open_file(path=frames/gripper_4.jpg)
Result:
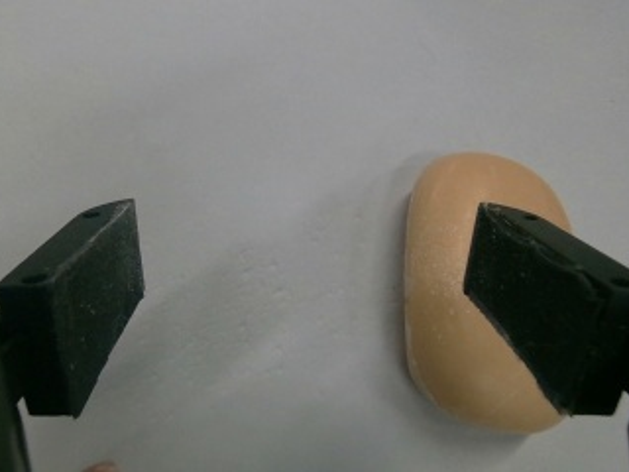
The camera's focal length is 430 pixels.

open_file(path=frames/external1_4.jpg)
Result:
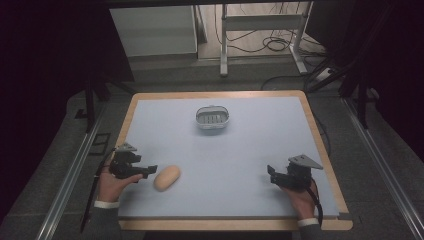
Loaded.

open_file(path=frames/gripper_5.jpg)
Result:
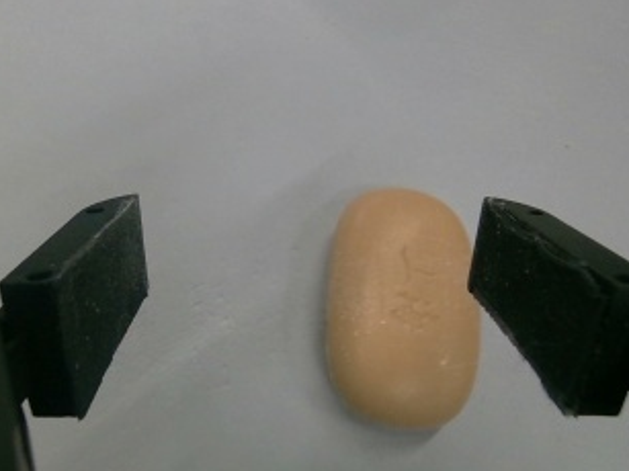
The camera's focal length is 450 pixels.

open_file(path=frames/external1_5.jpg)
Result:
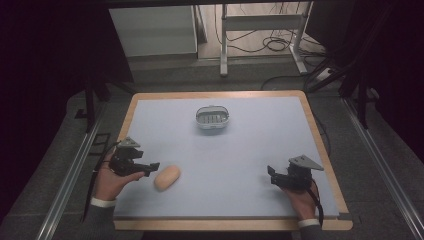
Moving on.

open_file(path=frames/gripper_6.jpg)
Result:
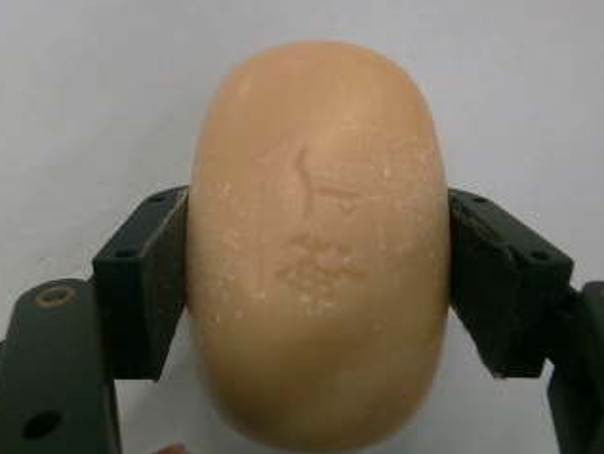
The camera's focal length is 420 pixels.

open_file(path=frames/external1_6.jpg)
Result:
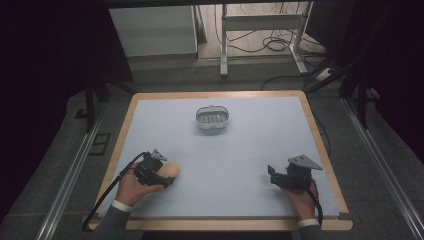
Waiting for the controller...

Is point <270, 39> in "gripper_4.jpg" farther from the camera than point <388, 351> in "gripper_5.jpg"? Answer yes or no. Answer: Yes
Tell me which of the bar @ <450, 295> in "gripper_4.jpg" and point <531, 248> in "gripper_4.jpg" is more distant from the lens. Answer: The bar @ <450, 295> in "gripper_4.jpg"
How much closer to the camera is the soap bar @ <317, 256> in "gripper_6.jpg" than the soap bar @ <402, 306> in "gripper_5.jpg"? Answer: 0.083 m
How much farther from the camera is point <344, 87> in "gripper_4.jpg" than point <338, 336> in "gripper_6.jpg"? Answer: 0.102 m
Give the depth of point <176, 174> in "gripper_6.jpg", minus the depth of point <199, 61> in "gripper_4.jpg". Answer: -0.042 m
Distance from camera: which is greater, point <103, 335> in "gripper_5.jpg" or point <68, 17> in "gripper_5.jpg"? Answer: Point <68, 17> in "gripper_5.jpg"
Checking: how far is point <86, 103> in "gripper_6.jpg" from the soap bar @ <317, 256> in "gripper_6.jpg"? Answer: 0.096 m
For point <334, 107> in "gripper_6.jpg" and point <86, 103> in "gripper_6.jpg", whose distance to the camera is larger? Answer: Point <86, 103> in "gripper_6.jpg"
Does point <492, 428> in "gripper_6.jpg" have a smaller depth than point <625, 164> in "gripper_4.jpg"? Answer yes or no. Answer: Yes
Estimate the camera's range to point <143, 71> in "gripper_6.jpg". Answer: 0.130 m
